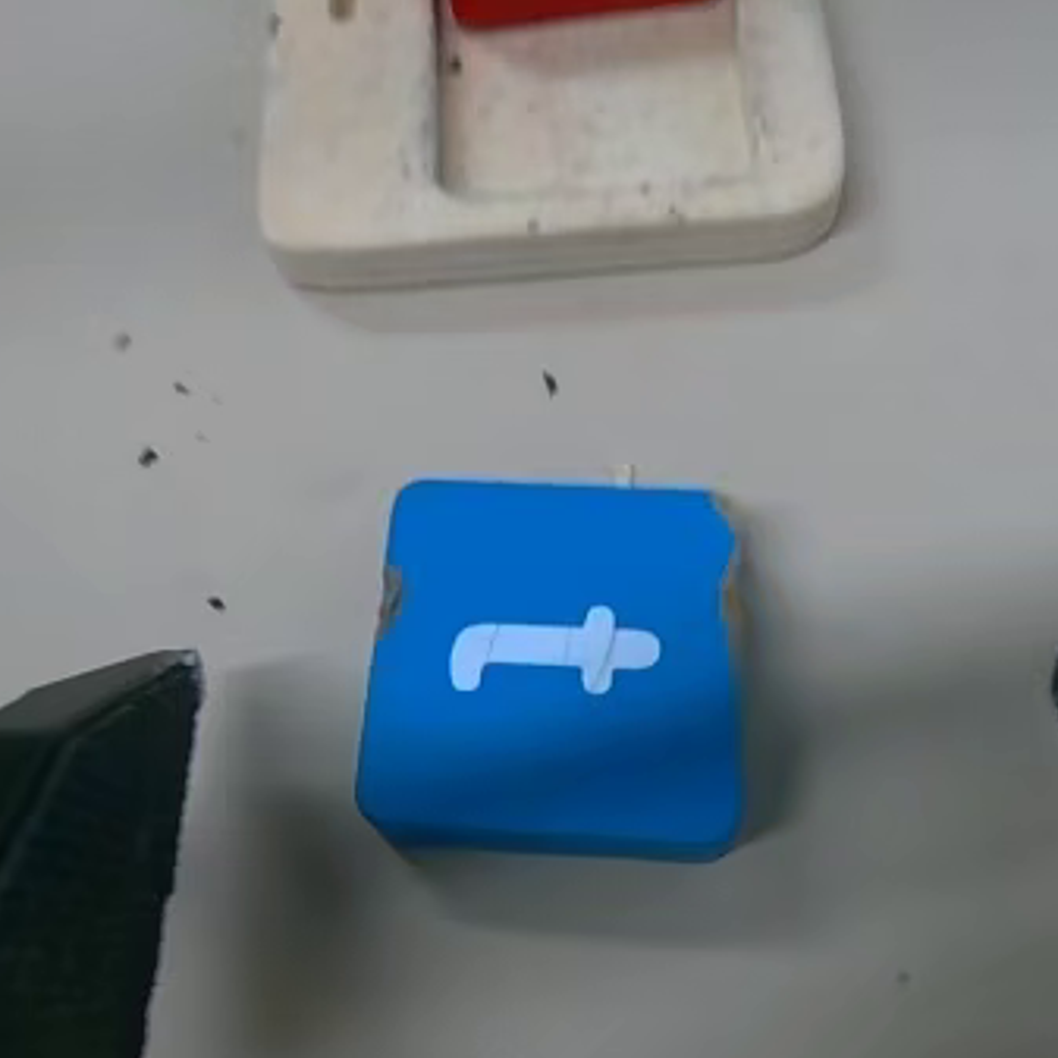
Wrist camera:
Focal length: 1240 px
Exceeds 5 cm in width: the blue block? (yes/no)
no

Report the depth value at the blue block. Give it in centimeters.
~10.7 cm

